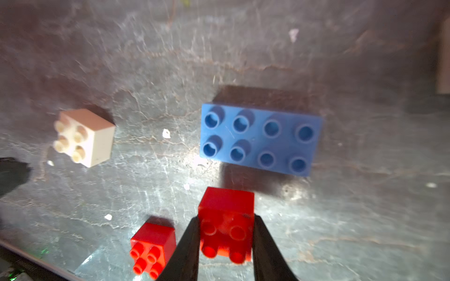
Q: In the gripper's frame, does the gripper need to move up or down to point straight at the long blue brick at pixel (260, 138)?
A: Up.
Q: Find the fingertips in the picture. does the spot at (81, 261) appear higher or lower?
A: Lower.
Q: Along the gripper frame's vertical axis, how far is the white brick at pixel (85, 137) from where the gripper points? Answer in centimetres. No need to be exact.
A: Up 4 centimetres.
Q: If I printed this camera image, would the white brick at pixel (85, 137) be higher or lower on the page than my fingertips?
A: Higher.
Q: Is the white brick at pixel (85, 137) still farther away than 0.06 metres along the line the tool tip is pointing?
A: No.
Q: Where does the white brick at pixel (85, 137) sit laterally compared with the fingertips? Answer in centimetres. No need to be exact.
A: Left 10 centimetres.
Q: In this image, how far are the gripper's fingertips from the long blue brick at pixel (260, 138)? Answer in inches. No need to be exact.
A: Approx. 2 inches.
